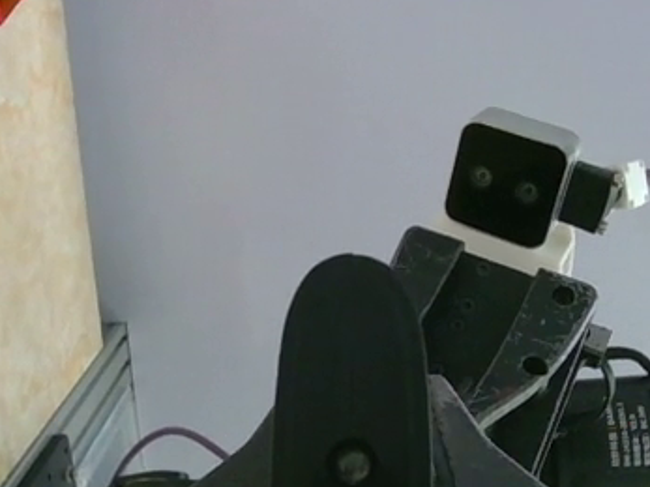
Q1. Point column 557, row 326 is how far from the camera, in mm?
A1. 256 millimetres.

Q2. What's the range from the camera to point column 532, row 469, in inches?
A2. 9.9 inches.

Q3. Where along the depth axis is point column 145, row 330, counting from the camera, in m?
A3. 0.892 metres.

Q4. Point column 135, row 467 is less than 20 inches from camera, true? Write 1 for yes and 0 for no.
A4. 0

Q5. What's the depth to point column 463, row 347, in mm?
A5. 269 millimetres.

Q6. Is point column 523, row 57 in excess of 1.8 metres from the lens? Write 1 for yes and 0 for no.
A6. 0

